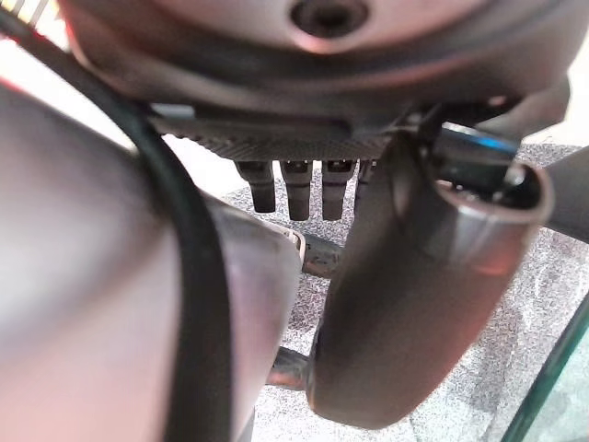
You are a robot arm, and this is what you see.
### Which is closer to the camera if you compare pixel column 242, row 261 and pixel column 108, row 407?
pixel column 108, row 407

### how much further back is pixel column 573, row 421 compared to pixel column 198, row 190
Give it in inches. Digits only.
18.9

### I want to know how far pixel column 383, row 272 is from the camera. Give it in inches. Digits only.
2.6

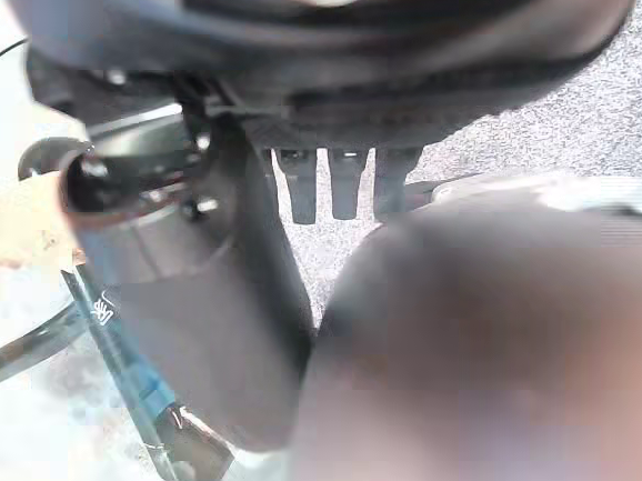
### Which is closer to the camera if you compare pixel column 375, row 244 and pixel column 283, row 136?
pixel column 283, row 136

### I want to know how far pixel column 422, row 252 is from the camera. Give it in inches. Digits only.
3.7

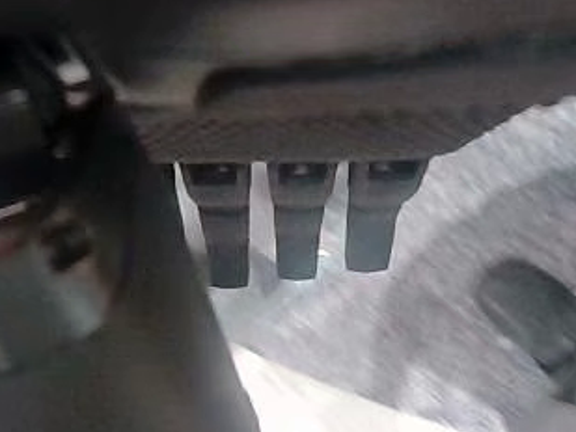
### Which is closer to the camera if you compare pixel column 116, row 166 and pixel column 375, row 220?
pixel column 116, row 166

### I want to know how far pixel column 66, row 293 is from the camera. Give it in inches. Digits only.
2.4

